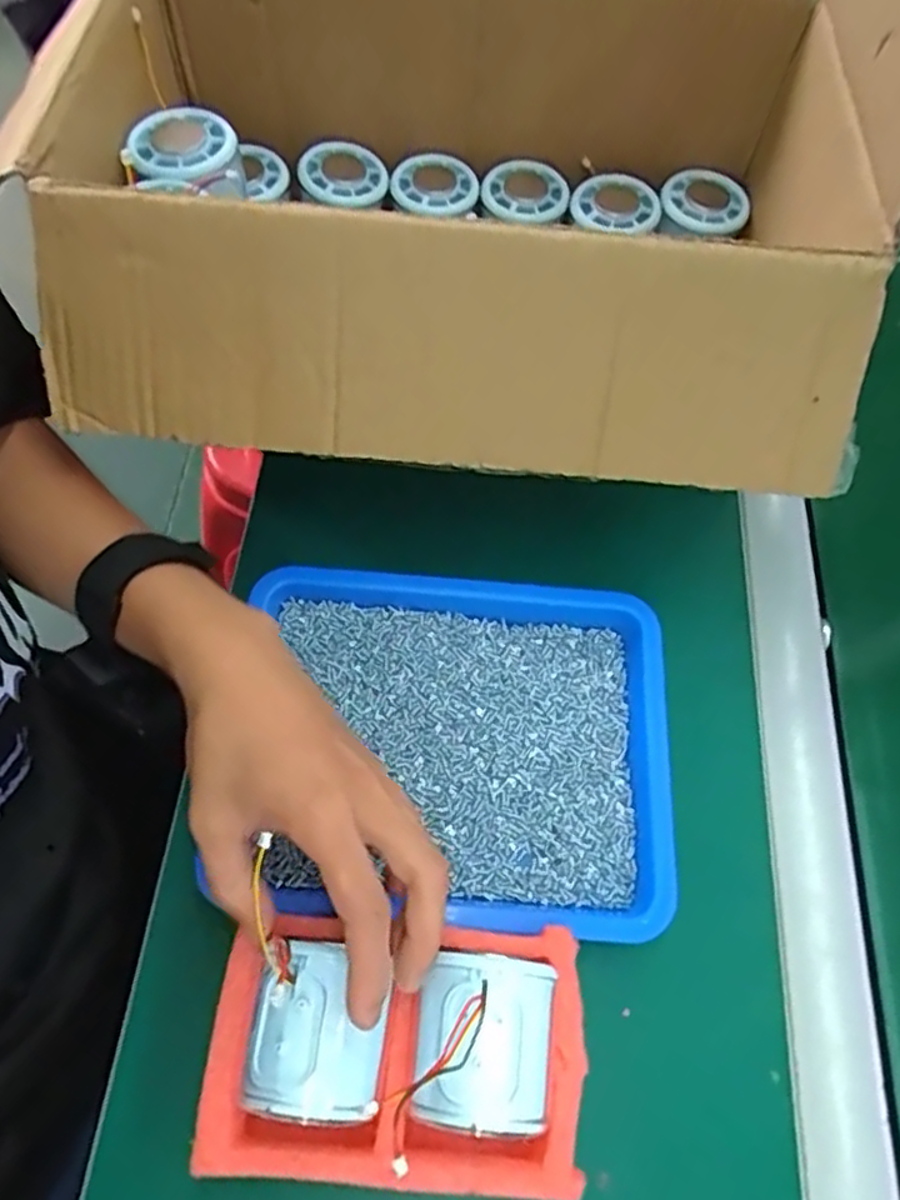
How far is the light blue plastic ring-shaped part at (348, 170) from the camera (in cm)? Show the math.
Endpoints: (296, 174), (388, 174)
Actual size ≈ 5.9 cm
Size in the image = 388 − 296 = 92 px
Focal length ≈ 770 px
Distance from the camera = focal length × actual size / size in the image = 770 × 5.9 / 92 = 49.4 cm
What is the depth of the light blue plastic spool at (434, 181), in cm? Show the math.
Endpoints: (390, 185), (479, 185)
Actual size ≈ 5.8 cm
Size in the image = 479 − 390 = 89 px
Distance from the camera = focal length × actual size / size in the image = 770 × 5.8 / 89 = 50.2 cm
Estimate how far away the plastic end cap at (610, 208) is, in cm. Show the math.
Endpoints: (569, 204), (660, 204)
Actual size ≈ 5.7 cm
Size in the image = 660 − 569 = 91 px
Distance from the camera = focal length × actual size / size in the image = 770 × 5.7 / 91 = 48.2 cm
